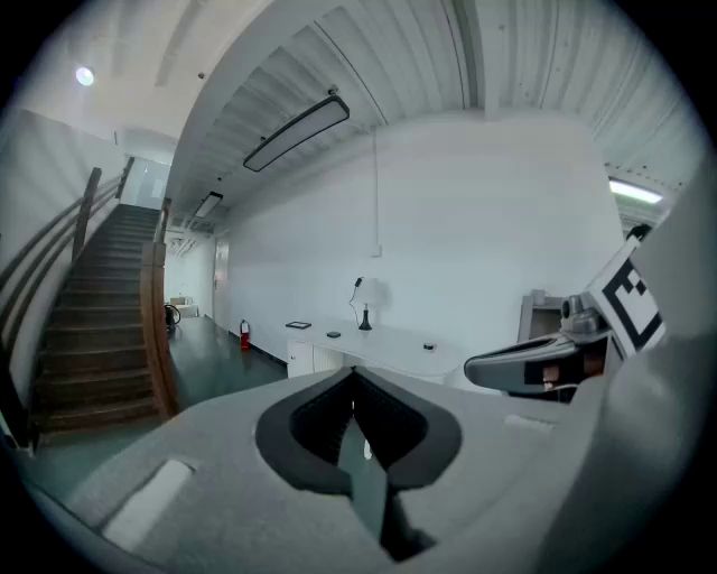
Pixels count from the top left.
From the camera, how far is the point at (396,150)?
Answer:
I'd say 1241 millimeters.
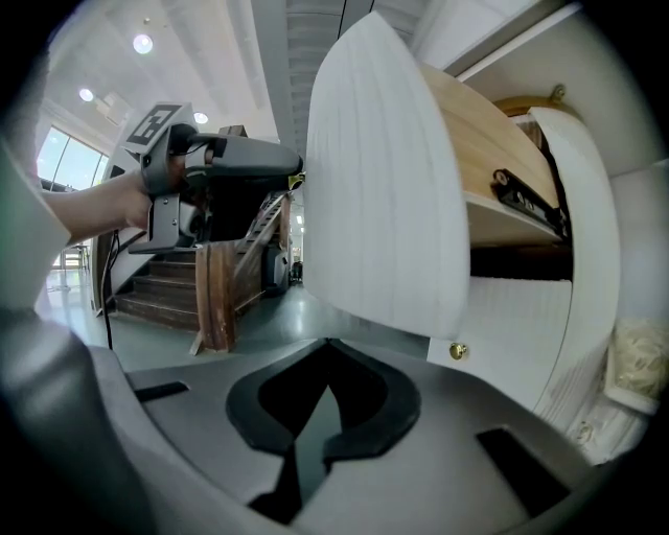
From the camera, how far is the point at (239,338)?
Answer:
I'd say 891 millimeters.
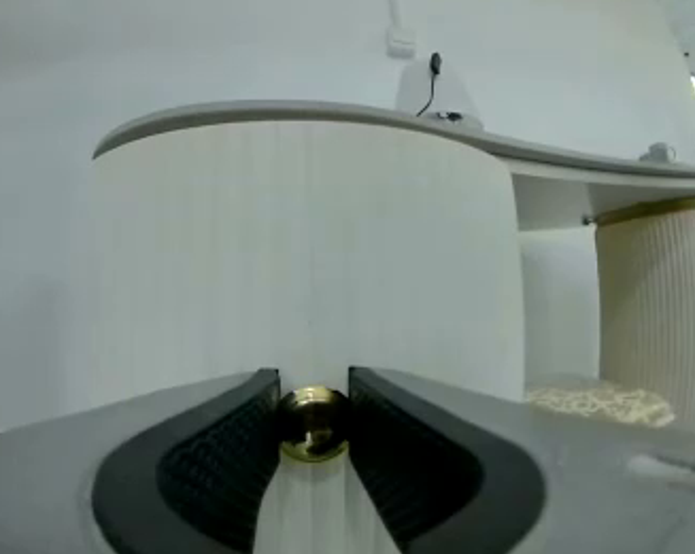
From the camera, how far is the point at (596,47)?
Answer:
I'd say 1008 millimeters.
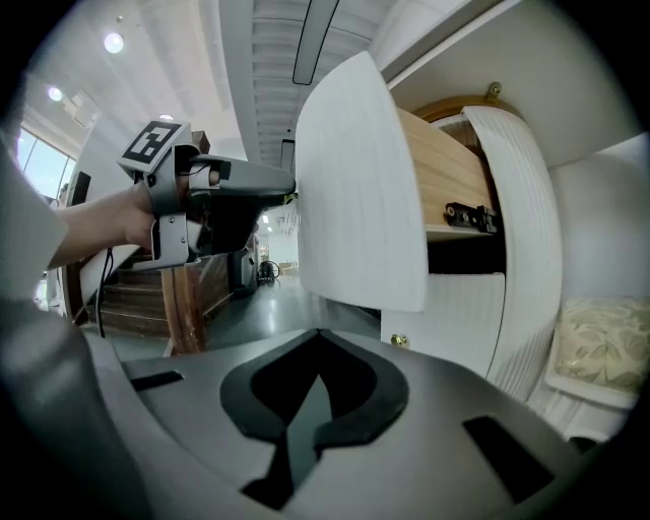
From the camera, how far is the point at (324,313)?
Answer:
I'd say 1414 millimeters.
